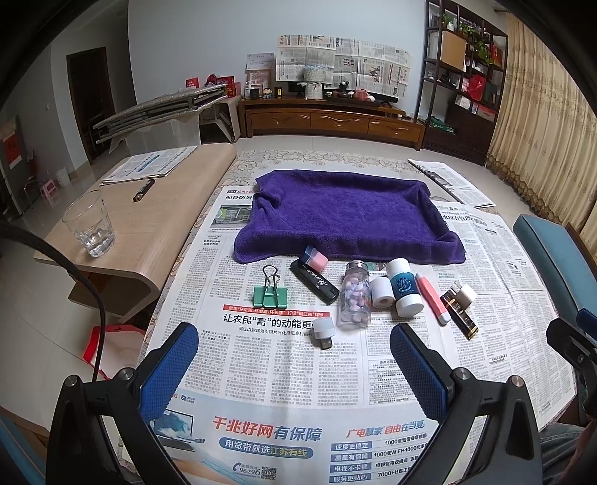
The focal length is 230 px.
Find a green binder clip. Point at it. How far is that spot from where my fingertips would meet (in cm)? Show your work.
Where the fingertips would meet: at (294, 319), depth ≈ 13.1 cm
Green binder clip: at (270, 295), depth ≈ 28.1 cm
Forward = object depth - fingertip depth = 28.1 - 13.1 = 15.0 cm
Right of the fingertips ≈ -3.0 cm
Down from the fingertips ≈ 1.0 cm
Distance = √(forward² + right² + down²) = √(15.0² + (-3.0)² + 1.0²) = 15.3 cm
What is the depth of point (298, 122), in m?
1.89
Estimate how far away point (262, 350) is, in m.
0.24
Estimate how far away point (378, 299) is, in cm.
26.7
